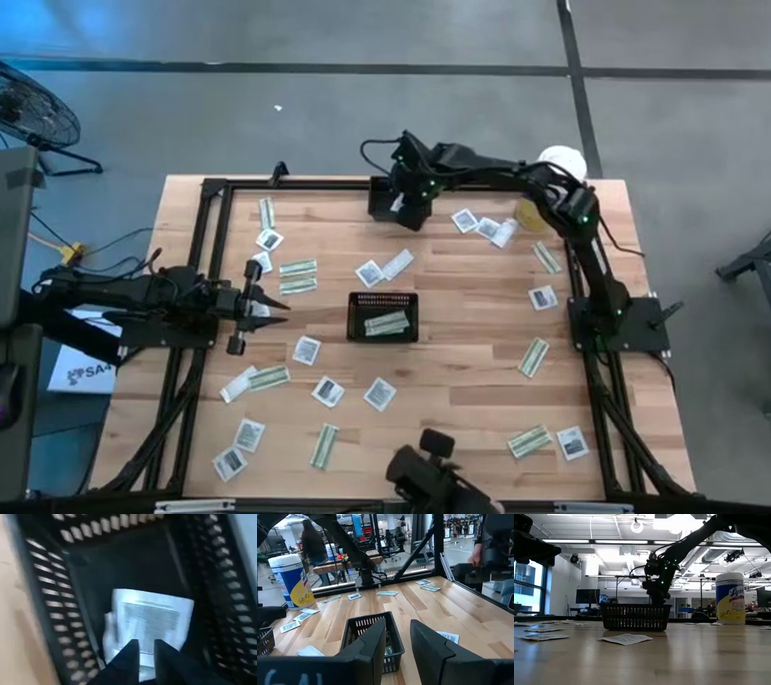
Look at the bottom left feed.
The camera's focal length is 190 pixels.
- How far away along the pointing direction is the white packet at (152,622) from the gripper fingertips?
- approx. 3.5 centimetres
